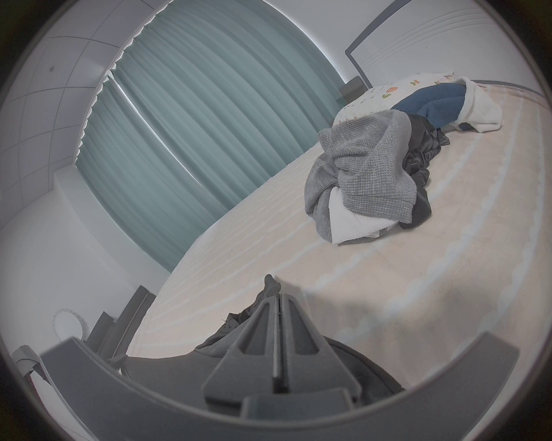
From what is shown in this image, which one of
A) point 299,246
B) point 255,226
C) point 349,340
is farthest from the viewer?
point 255,226

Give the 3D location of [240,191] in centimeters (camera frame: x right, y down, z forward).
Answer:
(-35.3, -29.8, 148.8)

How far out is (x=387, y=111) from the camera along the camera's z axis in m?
0.181

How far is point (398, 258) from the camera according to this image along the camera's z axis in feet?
0.445

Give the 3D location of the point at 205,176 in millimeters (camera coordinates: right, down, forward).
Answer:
(-721, -452, 1409)

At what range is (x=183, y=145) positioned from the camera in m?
1.242

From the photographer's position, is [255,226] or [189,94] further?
[189,94]

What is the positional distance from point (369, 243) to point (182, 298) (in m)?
0.616

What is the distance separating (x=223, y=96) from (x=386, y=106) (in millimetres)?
1294

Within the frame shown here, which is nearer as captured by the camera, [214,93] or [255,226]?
[255,226]

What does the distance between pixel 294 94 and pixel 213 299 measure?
1.554 meters

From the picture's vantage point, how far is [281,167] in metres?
1.377

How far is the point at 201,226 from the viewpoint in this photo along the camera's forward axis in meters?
1.705

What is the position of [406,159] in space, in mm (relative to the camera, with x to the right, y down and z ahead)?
(201, -93, 172)

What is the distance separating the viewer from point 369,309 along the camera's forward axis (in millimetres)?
122

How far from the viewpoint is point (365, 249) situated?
0.177 metres

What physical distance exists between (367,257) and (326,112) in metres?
1.497

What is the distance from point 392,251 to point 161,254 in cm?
265.3

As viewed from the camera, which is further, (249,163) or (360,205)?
(249,163)

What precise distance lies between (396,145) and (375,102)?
0.612m

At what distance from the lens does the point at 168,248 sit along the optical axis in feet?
6.147

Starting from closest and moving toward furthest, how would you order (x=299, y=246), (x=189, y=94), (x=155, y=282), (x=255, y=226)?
(x=299, y=246) → (x=255, y=226) → (x=189, y=94) → (x=155, y=282)

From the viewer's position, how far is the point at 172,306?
18.72 inches
